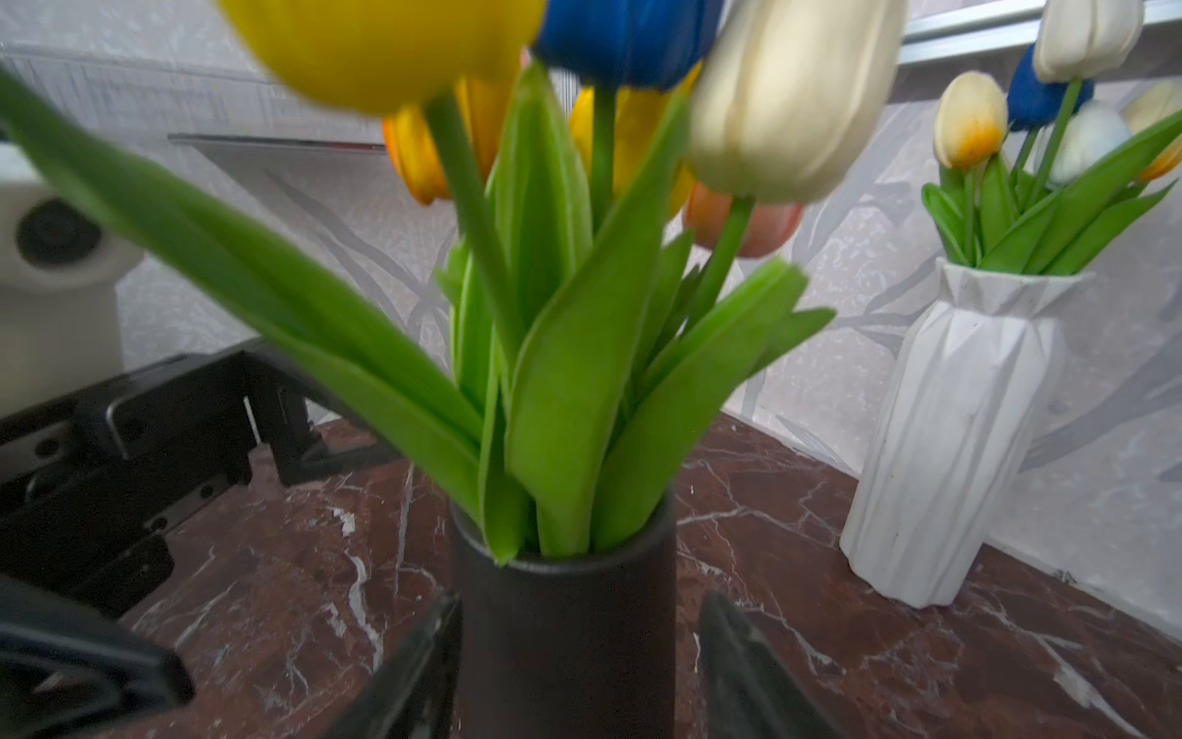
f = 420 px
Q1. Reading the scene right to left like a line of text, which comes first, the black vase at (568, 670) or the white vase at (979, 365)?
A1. the white vase

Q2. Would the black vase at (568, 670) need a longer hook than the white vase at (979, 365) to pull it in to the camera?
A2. no

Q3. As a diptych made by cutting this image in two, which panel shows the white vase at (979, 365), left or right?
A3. right

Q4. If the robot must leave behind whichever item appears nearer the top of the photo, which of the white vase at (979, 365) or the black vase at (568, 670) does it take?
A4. the black vase

